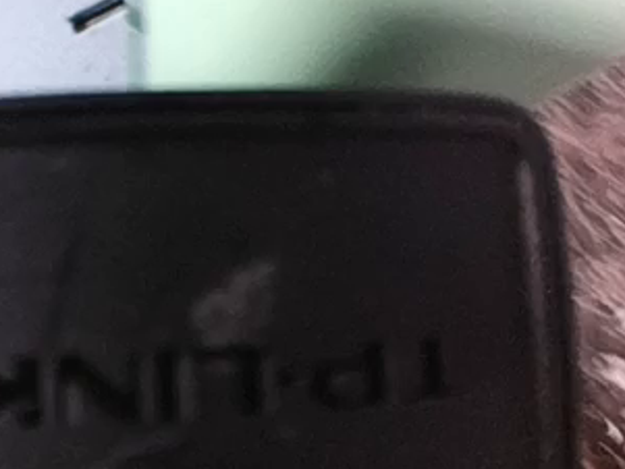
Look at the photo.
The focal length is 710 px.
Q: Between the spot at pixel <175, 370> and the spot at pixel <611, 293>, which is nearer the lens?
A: spot at pixel <175, 370>
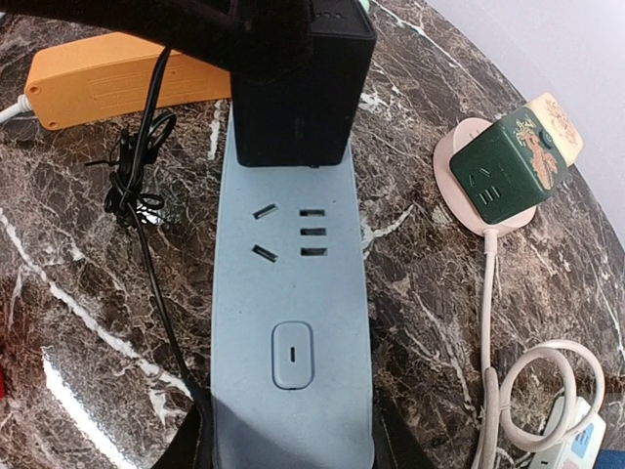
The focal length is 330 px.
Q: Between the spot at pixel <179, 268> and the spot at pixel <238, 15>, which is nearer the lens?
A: spot at pixel <238, 15>
